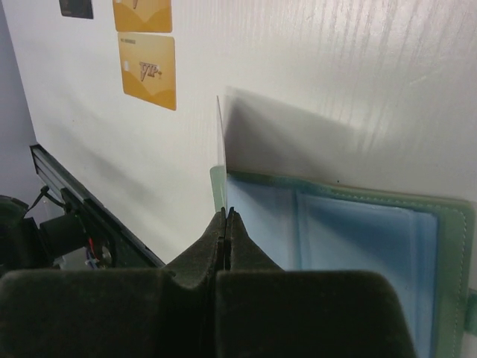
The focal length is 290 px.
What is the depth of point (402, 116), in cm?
12.3
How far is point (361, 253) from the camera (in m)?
0.15
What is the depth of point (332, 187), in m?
0.15
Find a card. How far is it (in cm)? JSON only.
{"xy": [146, 54], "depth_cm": 23.9}
